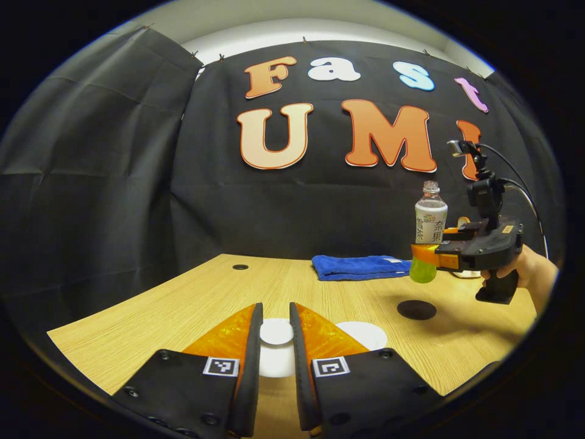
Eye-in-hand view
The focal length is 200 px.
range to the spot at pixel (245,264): 0.66m
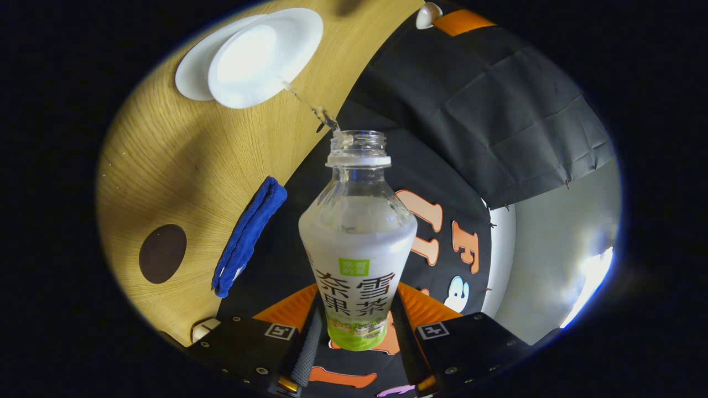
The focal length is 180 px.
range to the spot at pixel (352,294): 0.08m
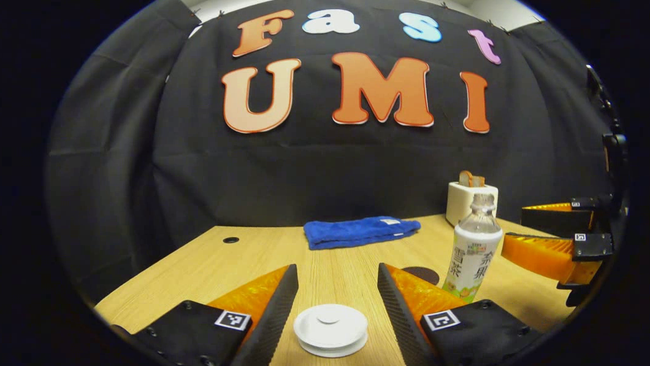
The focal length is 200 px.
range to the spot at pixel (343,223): 0.63m
